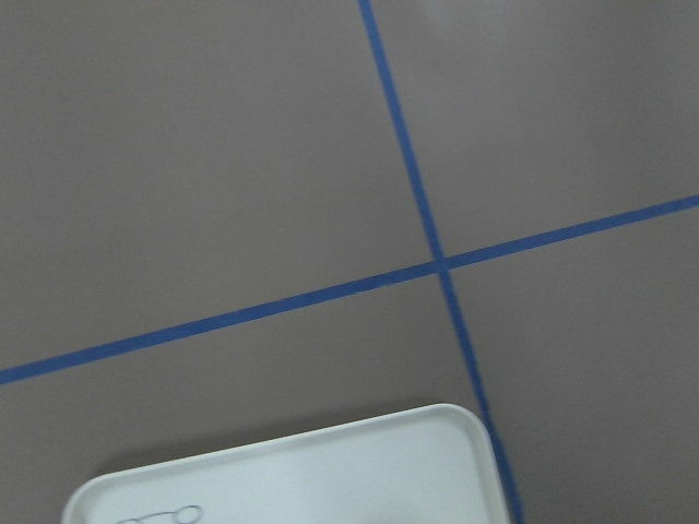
[request] If I'm looking through this camera, how far away is point column 435, row 37 in inches?
[reply] around 16.9 inches
[request] Give the depth of point column 234, row 139 relative to the camera. In inches, please.
[reply] around 15.9 inches
[request] From where this photo was taken, how far away is point column 537, row 81 in inches?
[reply] around 17.1 inches
[request] I want to know how far point column 250, row 342 is from the camera. In inches, please.
[reply] around 15.1 inches
[request] Is it point column 661, row 114 or point column 323, row 473 that's closer to the camera?
[reply] point column 323, row 473
[request] Roughly how far is point column 435, row 37 from point column 537, row 81 in the actual scene in inches?
[reply] around 3.8 inches
